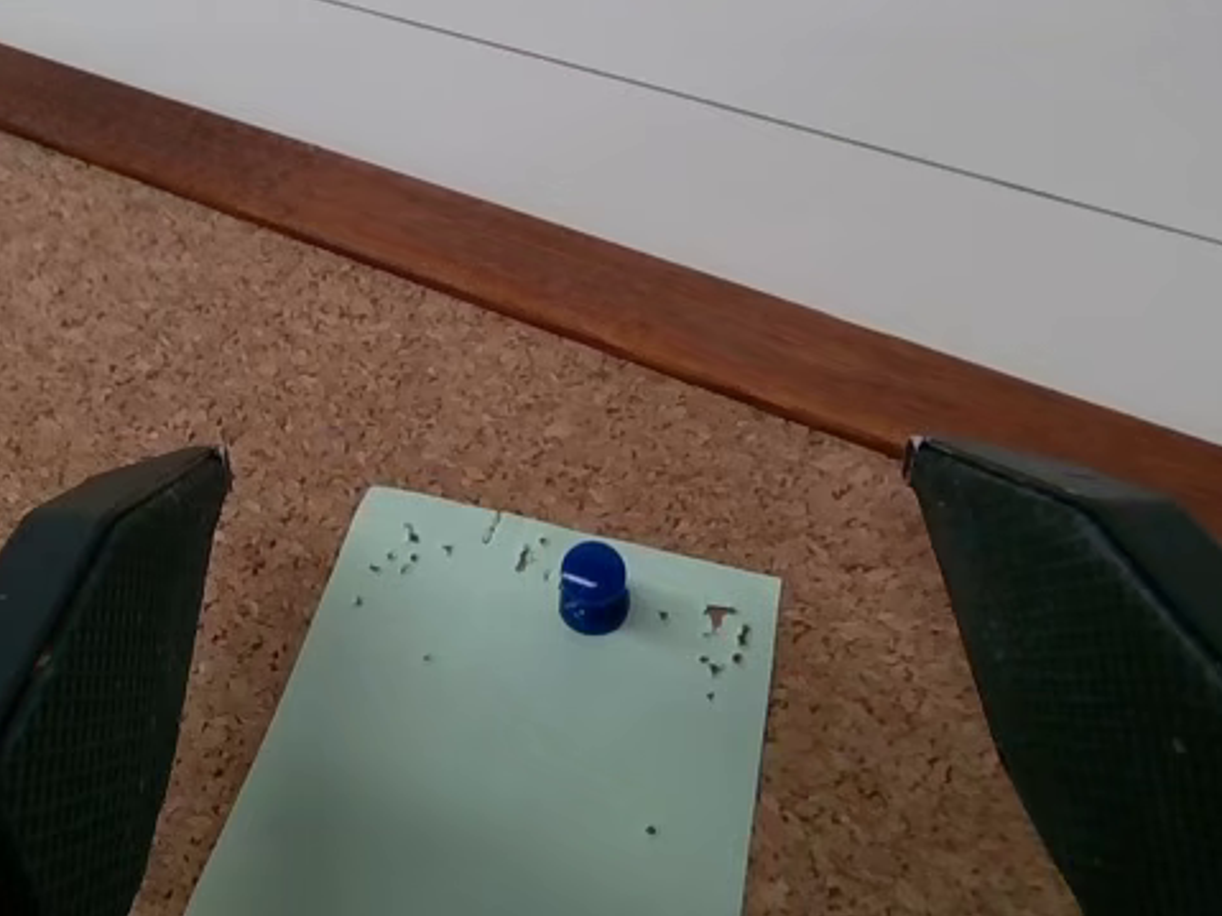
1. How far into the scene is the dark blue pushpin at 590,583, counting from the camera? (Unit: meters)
0.110 meters
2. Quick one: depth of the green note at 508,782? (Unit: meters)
0.104 meters
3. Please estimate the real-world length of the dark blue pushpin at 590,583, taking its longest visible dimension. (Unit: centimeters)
1.0 centimeters
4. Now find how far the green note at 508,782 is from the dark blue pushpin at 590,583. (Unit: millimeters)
22 millimeters
